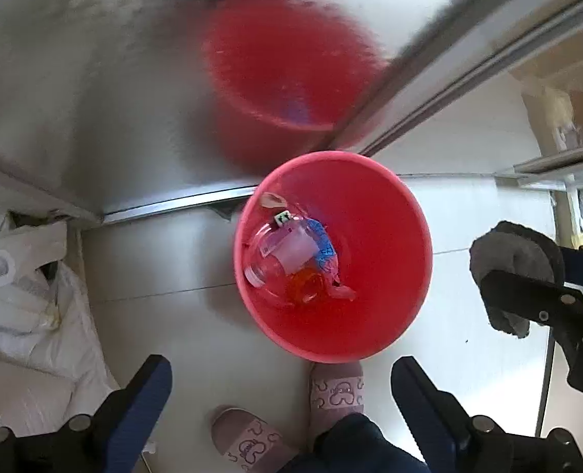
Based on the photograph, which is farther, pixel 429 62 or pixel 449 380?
pixel 449 380

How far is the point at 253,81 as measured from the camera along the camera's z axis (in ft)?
0.587

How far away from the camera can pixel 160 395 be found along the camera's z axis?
0.093m

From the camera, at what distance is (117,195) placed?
33.3cm

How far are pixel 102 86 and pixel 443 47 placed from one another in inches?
7.62

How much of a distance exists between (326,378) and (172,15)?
50.7cm

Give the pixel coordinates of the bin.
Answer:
(408, 236)

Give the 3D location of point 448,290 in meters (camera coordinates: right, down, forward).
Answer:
(0.326, 0.103, 0.584)

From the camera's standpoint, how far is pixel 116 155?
227 millimetres

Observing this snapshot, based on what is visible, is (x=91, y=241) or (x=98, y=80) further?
(x=91, y=241)

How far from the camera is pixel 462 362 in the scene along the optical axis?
587 mm

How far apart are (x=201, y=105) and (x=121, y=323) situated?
404 millimetres

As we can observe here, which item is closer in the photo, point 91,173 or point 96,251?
point 91,173

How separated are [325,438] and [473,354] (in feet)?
1.345

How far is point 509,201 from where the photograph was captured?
672 millimetres

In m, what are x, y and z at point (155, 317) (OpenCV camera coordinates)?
(-0.220, 0.128, 0.459)

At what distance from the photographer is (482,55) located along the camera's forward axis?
0.153m

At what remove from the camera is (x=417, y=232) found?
306 millimetres
